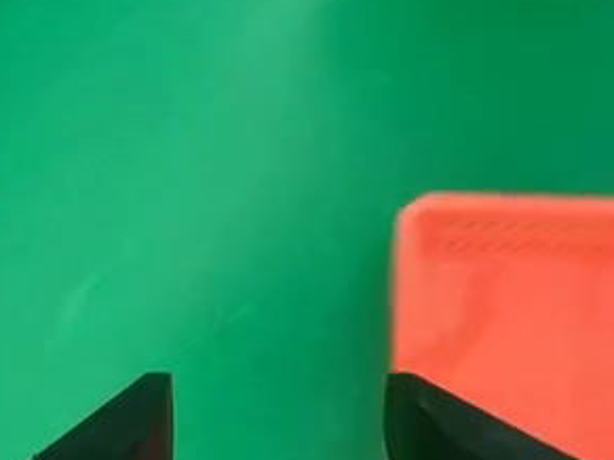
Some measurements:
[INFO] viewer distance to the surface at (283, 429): 0.279 metres
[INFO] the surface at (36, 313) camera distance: 0.272 metres
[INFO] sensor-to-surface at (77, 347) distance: 0.273 metres
